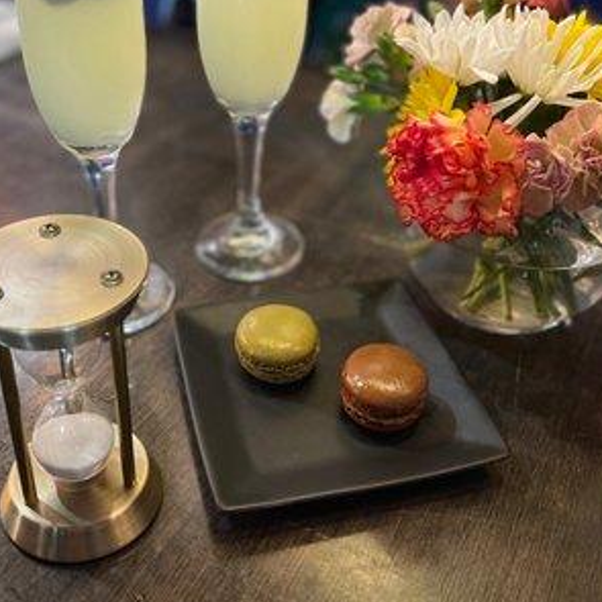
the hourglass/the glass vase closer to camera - The hourglass
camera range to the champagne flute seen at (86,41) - 52.4 centimeters
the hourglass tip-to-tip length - 13.2 centimeters
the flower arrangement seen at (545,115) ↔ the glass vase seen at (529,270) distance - 8.0 centimeters
